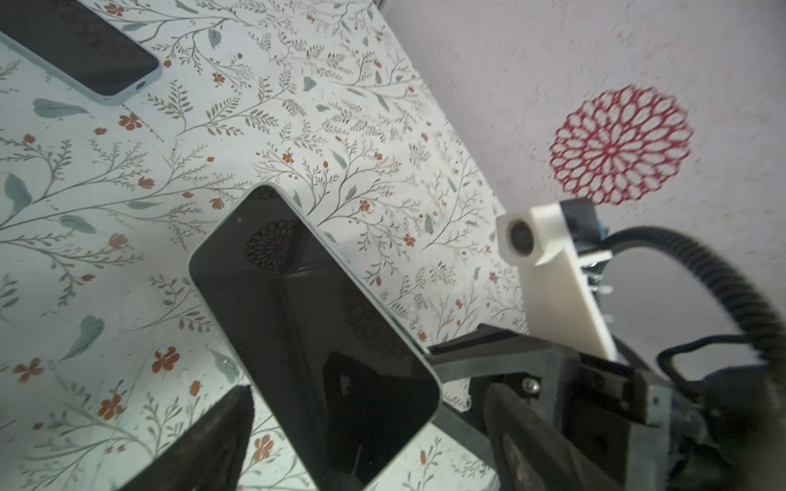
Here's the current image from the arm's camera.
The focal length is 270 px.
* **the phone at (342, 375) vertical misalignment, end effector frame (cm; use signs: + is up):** -3
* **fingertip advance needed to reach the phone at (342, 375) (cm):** 3
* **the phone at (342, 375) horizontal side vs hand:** left
